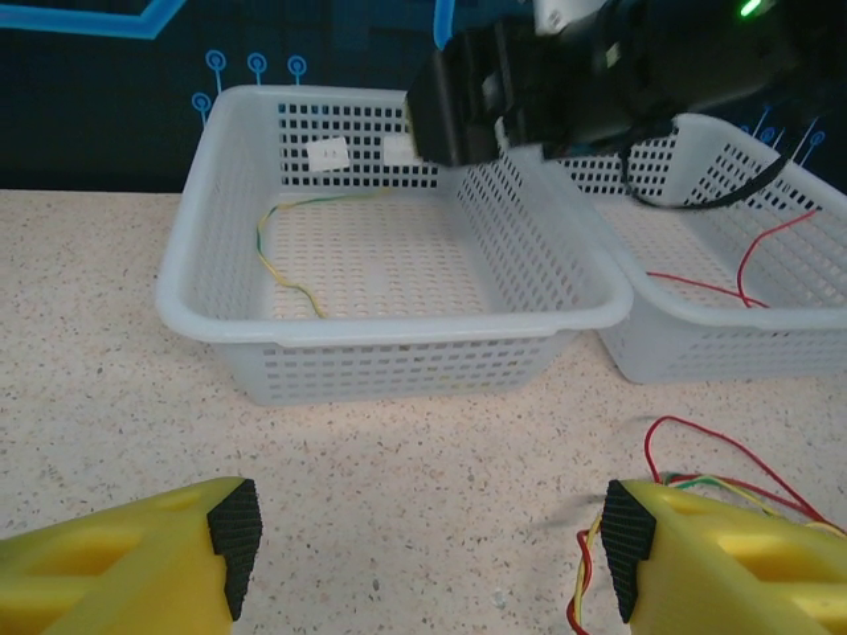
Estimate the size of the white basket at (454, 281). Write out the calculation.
Actual size ≈ 25.9 cm
Opposite edges: (168, 245), (597, 245)
Apparent size = 597 − 168 = 429 px
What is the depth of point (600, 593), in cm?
27.2
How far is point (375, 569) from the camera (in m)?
0.268
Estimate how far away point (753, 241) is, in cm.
46.2
